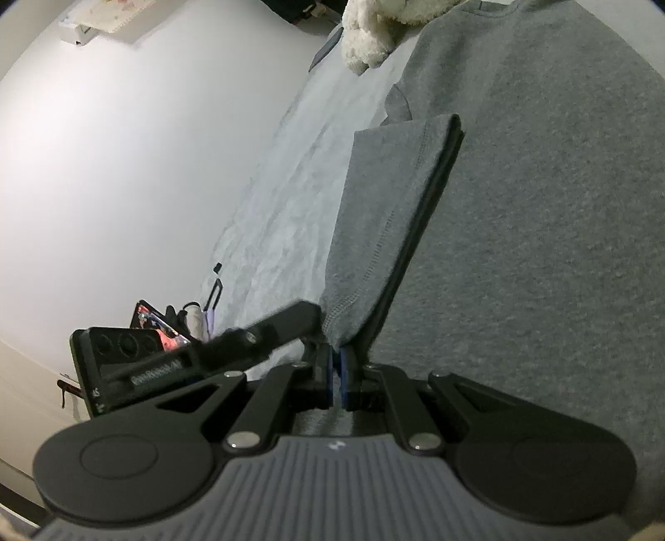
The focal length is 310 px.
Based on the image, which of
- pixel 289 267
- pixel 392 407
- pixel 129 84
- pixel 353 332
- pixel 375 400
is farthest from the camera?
pixel 129 84

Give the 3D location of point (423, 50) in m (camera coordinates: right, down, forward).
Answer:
(0.071, -0.180, 0.191)

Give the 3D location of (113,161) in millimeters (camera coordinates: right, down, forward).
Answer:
(-1242, -642, 1307)

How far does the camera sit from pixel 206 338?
54.4 cm

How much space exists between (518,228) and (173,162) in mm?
1793

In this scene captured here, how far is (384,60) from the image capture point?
0.36 metres

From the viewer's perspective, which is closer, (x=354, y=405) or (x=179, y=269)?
(x=354, y=405)

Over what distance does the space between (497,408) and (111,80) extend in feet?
7.37

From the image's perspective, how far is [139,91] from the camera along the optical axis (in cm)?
134.5

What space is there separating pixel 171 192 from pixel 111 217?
37.0 centimetres

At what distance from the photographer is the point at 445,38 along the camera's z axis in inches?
6.84

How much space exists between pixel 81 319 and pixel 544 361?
6.031 feet

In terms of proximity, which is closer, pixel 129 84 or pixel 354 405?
pixel 354 405

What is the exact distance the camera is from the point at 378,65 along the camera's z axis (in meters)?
0.37

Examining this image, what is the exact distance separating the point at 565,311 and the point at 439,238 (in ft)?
0.24

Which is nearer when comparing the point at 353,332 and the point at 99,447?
the point at 99,447

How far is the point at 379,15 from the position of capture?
0.31 m

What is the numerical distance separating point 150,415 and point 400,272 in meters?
0.13

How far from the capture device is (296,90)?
1823 mm

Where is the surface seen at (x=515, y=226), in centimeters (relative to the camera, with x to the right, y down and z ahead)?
(7.0, -1.9, 10.5)

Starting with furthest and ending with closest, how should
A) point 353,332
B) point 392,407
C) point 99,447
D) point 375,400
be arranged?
1. point 353,332
2. point 375,400
3. point 392,407
4. point 99,447

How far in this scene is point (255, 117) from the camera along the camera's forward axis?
66.48 inches

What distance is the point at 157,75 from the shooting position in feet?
4.54
